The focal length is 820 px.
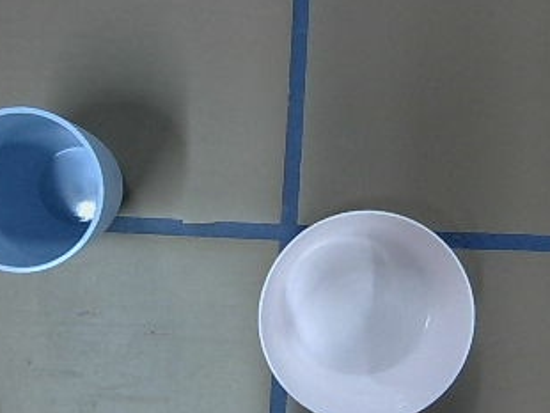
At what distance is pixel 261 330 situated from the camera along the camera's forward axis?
449mm

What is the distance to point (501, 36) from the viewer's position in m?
0.489

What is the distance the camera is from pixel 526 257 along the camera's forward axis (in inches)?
19.46

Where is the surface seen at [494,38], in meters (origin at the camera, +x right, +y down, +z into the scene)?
(0.131, -0.101, 0.489)

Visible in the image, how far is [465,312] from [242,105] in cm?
17.7

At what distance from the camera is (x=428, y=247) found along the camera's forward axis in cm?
46.1

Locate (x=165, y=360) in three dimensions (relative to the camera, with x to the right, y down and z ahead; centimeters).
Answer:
(-6.6, 9.3, 49.9)

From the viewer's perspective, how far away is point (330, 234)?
1.570 feet

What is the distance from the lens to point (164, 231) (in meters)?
0.496

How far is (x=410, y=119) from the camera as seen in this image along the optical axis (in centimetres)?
49.1

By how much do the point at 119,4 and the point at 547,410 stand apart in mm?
355

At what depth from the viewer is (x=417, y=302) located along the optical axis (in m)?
0.489

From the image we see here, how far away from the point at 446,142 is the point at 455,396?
154mm

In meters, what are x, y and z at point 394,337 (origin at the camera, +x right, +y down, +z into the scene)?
(0.072, 0.079, 0.494)

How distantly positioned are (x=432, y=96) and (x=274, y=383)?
19.7 centimetres

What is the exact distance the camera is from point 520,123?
19.33 inches

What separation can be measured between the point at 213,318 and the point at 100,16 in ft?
0.632

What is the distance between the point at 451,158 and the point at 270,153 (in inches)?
4.28
